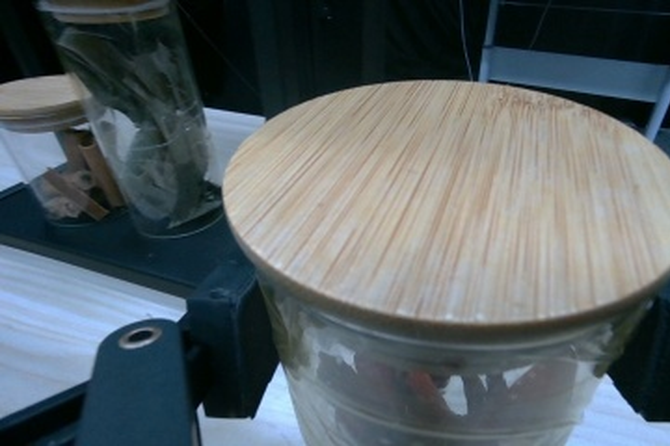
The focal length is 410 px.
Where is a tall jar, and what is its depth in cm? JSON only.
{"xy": [116, 38], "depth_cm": 21.4}
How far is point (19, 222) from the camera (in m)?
0.295
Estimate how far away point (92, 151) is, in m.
0.273
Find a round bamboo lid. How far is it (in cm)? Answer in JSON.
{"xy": [456, 209], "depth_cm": 5.7}
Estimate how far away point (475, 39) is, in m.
1.918
